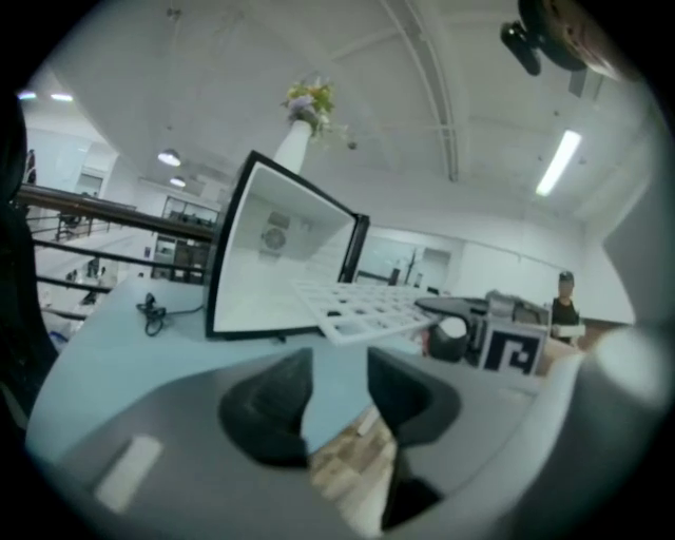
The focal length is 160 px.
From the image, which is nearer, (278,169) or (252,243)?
(278,169)

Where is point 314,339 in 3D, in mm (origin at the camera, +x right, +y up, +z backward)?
(-85, -245, -537)

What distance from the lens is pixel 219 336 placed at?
323 millimetres

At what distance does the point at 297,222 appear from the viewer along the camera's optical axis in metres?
0.621

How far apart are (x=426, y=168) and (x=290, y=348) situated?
12.890ft

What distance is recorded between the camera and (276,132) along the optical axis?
2548 millimetres

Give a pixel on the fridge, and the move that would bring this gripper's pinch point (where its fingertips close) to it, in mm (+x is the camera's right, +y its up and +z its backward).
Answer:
[274, 265], offset (-259, 75, -490)

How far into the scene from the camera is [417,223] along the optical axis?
2.948 meters

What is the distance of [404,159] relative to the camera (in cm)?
276.2

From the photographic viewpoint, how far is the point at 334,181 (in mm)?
3948

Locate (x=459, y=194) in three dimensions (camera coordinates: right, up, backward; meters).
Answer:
(2.420, 1.529, -2.553)

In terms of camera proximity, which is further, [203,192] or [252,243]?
[203,192]

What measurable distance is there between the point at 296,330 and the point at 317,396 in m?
0.235

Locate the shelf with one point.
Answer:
(358, 307)

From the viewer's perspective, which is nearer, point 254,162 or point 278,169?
point 254,162

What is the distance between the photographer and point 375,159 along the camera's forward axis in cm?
305.8

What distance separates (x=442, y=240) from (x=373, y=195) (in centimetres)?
200.1

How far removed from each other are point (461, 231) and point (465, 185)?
3.472 ft

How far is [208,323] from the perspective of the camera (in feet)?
0.979

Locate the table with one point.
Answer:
(115, 349)
